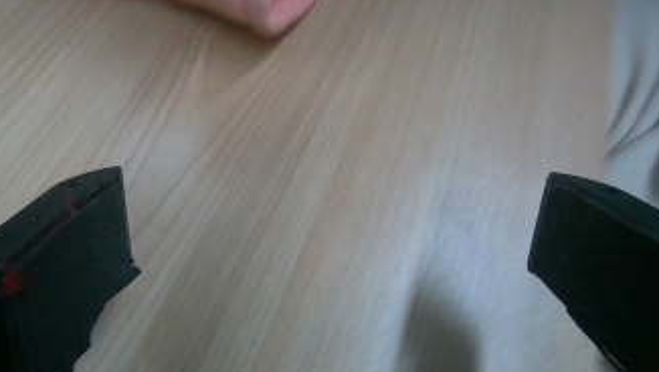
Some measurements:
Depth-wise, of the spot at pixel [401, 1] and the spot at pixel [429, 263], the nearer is the spot at pixel [429, 263].
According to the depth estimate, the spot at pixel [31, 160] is 0.120 meters from the camera.
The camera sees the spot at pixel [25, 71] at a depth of 0.135 meters.
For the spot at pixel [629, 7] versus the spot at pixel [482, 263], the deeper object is the spot at pixel [629, 7].
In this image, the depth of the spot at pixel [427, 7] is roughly 0.173 meters.
